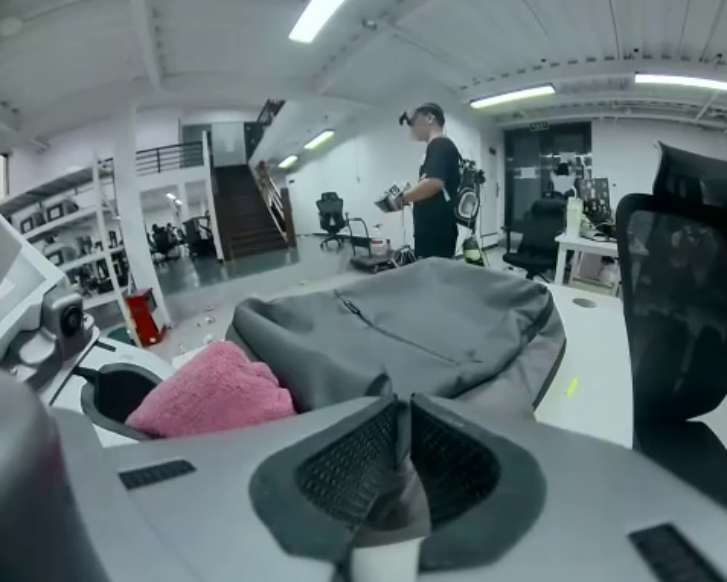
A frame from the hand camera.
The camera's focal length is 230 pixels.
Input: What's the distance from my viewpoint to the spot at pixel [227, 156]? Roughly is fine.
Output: approx. 497 cm
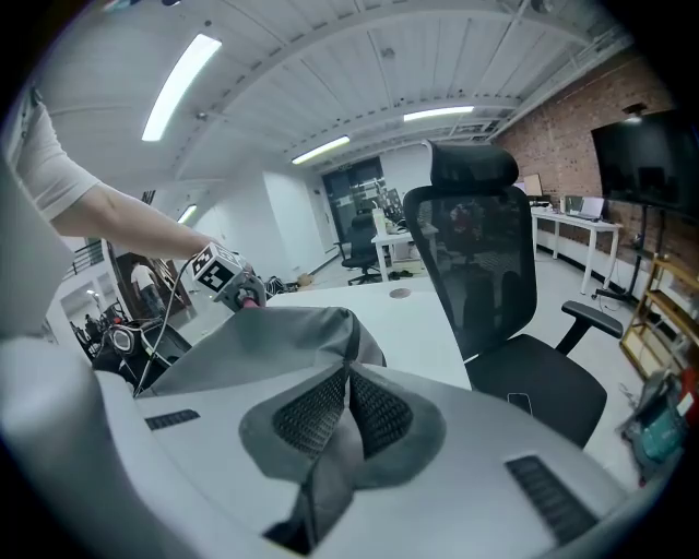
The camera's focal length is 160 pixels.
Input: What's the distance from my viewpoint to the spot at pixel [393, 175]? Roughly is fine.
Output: approx. 389 cm
